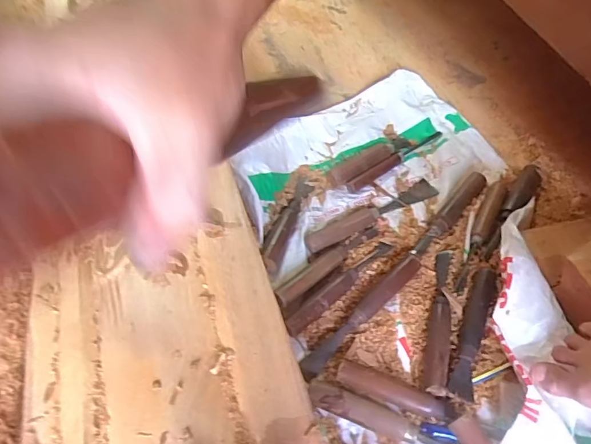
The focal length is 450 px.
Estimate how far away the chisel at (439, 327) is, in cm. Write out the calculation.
Edges: (445, 250), (433, 388)
True size: about 18.2 cm
Size in the image = sqrt((445 - 433)^2 + (388 - 250)^2) = 139 px
Distance = focal length * true size / size in the image = 450 * 18.2 / 139 = 58.9 cm
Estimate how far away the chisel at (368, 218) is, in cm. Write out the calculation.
Edges: (305, 245), (432, 185)
True size: about 22.2 cm
Size in the image = sqrt((432 - 305)^2 + (245 - 185)^2) = 140 px
Distance = focal length * true size / size in the image = 450 * 22.2 / 140 = 71.4 cm
